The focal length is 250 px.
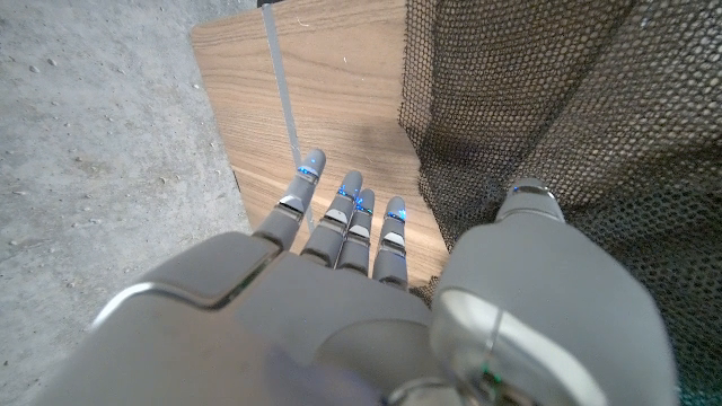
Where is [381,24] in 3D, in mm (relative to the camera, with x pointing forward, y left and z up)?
(212, -14, 147)

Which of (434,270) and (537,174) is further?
(434,270)

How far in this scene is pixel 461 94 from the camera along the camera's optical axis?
0.639 ft

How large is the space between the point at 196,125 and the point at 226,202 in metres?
0.149

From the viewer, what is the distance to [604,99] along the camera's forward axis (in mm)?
149

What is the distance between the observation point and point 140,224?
1.405 feet

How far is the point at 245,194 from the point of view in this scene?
53.4 cm

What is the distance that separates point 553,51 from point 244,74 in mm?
369

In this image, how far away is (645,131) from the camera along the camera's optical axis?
0.143m

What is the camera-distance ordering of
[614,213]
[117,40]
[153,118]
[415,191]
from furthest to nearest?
[153,118] → [117,40] → [415,191] → [614,213]

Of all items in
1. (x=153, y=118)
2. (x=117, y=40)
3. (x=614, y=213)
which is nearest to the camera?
(x=614, y=213)

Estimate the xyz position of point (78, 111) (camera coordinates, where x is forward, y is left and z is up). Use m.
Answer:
(0.341, 0.390, 0.127)

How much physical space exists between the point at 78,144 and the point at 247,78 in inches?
9.75

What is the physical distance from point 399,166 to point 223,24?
312 mm

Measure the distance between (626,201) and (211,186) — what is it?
58.8 cm

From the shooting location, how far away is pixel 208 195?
50.2 centimetres

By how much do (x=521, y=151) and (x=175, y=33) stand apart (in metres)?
0.518

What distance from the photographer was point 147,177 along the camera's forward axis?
0.419m

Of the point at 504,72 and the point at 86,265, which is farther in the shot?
the point at 86,265

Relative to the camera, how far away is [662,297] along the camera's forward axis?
0.166m

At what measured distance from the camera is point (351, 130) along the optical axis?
11.05 inches

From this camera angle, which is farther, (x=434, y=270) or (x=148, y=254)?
(x=148, y=254)

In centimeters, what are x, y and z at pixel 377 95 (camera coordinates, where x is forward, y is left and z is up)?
(24.2, -1.1, 10.4)
